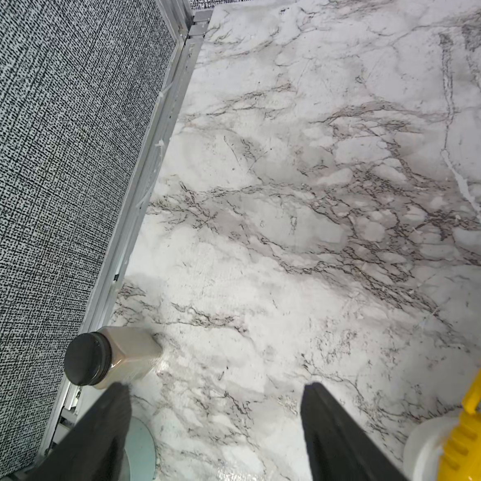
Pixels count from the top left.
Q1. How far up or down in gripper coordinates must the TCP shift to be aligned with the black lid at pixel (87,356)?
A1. down by 10.6 centimeters

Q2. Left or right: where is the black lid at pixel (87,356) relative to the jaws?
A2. left

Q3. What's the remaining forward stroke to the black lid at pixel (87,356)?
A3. ~10.9 centimeters

